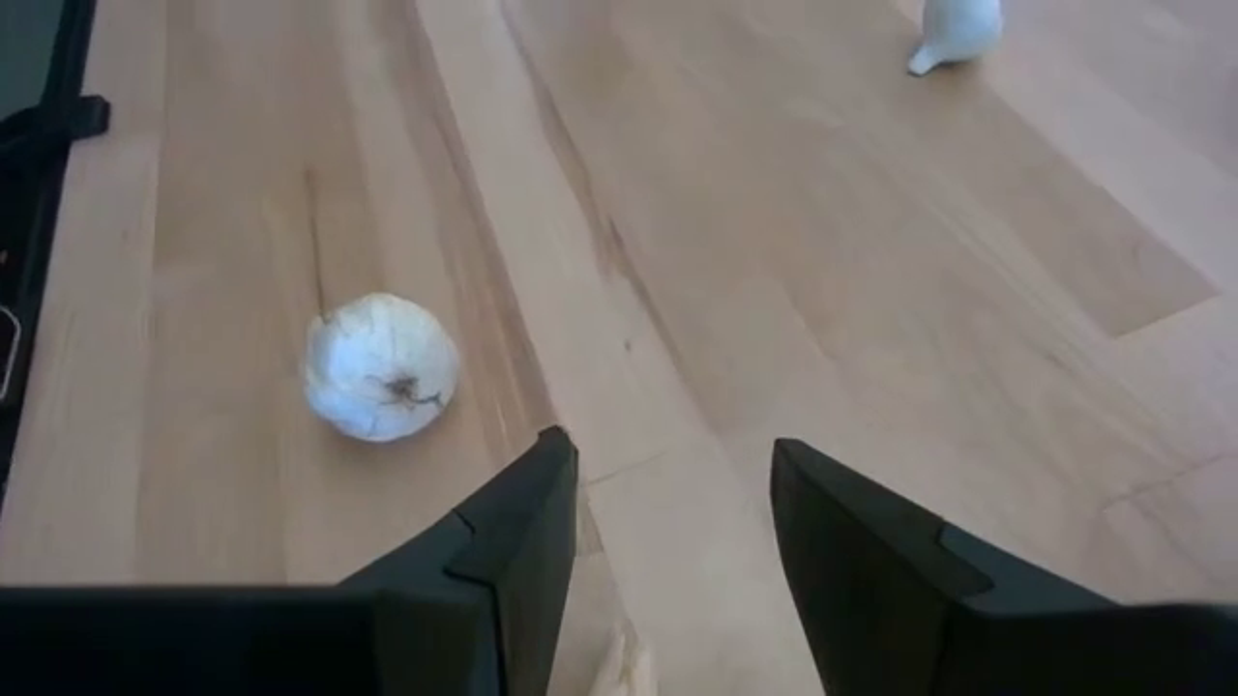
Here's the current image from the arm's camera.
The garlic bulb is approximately 4.5 centimeters in width.
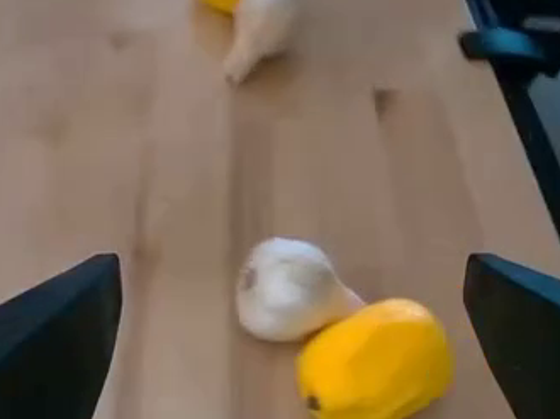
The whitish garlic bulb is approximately 4.8 centimeters in width.
